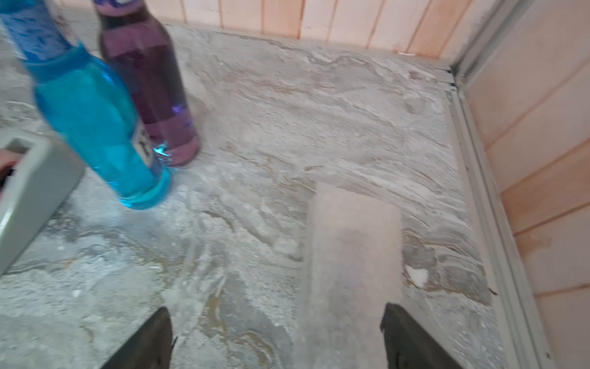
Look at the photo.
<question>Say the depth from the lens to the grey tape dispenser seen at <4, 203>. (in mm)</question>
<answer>The depth of the grey tape dispenser seen at <4, 203> is 221 mm.</answer>
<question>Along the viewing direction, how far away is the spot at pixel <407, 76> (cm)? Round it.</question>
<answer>Seen from the camera, the spot at pixel <407, 76> lies at a depth of 41 cm.</answer>
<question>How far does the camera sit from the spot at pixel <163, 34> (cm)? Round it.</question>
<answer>The estimated depth of the spot at pixel <163, 34> from the camera is 20 cm.</answer>
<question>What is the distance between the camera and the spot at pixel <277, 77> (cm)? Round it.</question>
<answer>Along the camera's viewing axis, the spot at pixel <277, 77> is 39 cm out.</answer>
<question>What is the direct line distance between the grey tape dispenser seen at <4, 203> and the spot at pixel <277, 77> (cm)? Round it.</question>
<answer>The distance of the grey tape dispenser seen at <4, 203> from the spot at pixel <277, 77> is about 32 cm.</answer>
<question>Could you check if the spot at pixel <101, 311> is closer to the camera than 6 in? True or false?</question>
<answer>false</answer>
